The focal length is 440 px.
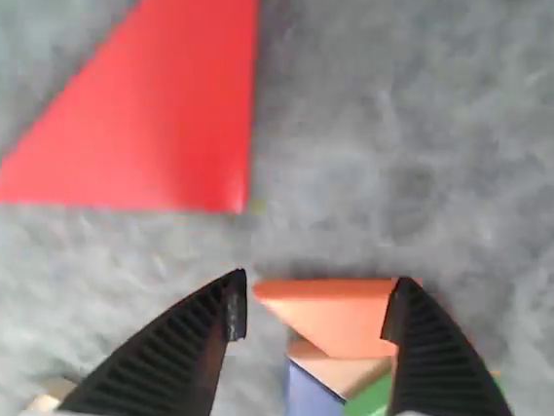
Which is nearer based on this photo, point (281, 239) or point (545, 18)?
point (545, 18)

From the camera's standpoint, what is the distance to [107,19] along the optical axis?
99 millimetres

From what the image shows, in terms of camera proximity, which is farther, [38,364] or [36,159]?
[38,364]

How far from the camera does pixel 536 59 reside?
0.336ft

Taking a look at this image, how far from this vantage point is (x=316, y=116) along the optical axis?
0.110 metres

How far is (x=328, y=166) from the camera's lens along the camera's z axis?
0.117m

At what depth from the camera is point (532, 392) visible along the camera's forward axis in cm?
16.0

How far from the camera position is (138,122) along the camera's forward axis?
0.111 metres

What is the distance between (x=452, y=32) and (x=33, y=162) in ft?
0.355

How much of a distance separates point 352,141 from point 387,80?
0.017 m

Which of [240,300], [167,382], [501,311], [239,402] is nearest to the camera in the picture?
[167,382]

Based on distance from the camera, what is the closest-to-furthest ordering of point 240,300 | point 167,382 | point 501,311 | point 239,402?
point 167,382, point 240,300, point 501,311, point 239,402

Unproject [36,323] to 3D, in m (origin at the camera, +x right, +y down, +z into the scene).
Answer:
(-0.081, 0.039, 0.147)

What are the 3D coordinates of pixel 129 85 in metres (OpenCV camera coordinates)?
(-0.036, -0.030, 0.106)

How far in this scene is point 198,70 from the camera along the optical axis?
10.5cm

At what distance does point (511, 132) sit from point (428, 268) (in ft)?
0.147

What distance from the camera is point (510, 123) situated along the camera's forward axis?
0.110 meters

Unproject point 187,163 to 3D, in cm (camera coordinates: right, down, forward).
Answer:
(-2.4, -1.2, 11.6)

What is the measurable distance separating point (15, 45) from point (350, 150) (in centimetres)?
8.5

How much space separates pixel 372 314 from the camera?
13.2 centimetres

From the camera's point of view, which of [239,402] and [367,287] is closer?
[367,287]

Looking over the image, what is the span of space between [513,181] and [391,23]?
0.175ft

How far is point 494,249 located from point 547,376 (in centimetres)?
6.1
